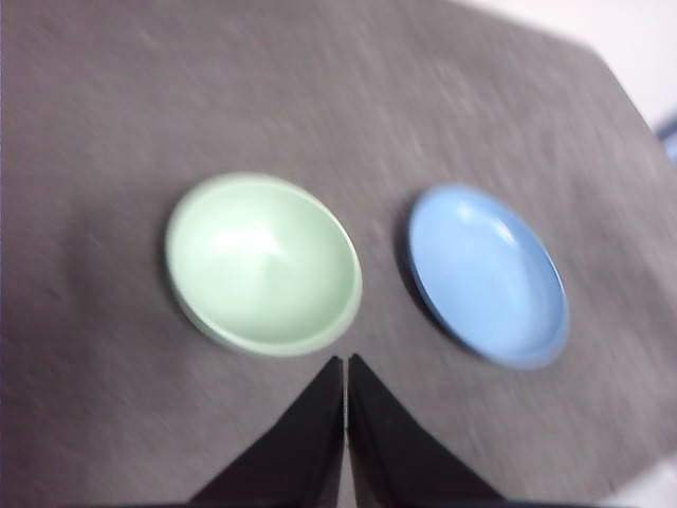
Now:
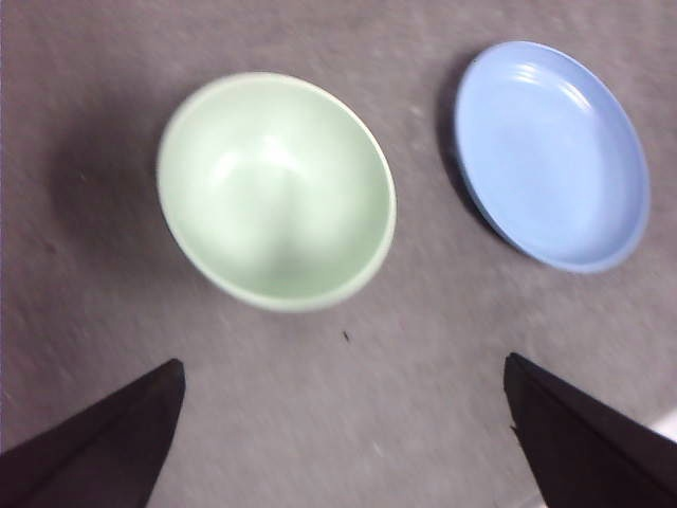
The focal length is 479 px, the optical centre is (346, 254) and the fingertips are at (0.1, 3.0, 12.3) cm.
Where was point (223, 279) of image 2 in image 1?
[215, 325]
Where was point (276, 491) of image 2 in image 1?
out of view
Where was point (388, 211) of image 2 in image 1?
[351, 293]
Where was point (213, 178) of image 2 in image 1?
[210, 252]
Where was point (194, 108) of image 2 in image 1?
[207, 198]
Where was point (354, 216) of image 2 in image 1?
[324, 293]
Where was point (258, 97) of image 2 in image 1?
[258, 196]
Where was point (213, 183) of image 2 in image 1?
[209, 256]
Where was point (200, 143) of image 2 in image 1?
[206, 221]
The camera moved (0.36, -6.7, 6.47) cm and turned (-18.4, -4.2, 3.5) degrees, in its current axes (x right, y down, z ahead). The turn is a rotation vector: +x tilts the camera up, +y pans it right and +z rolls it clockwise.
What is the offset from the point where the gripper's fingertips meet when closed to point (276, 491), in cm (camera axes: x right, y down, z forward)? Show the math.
Same point in image 1: out of view, so can't triangulate
Depth ≈ 28.6 cm
Right of the camera ≈ -4.1 cm
Down from the camera ≈ 14.0 cm
Offset = (right, down, depth) - fingertips = (-4.1, 14.0, 28.6) - (0.1, 3.0, 12.3) = (-4.2, 11.0, 16.3) cm
Would the fingertips close on that exact spot? no
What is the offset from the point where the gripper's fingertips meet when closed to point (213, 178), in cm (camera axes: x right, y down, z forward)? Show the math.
Same point in image 1: (210, 252)
Lens distortion: small
Corrected for the turn = (210, 252) rotated by (18.4, 4.2, -3.5) degrees = (237, 102)
Disparity in y = 102 - 178 = -76 px
Pixels from centre = 102 - 254 = -152 px
Depth = (focal length * move down - pixels from centre * move ahead) / disparity = (479 * (-6.7) - (-152) * 6.47) / (-76) = (-3209.3 - (-983.44)) / (-76) = -2225.86 / (-76) = 29.3 cm
Right of the camera = (x - centre x) * depth / focal length = (213 - 346) * 29.3 / 479 = -8.1 cm
Down from the camera = (y - centre y) * depth / focal length = (178 - 254) * 29.3 / 479 = -4.6 cm
Offset = (right, down, depth) - fingertips = (-8.1, -4.6, 29.3) - (0.1, 3.0, 12.3) = (-8.2, -7.6, 17.0) cm
Would the fingertips close on that exact spot? no
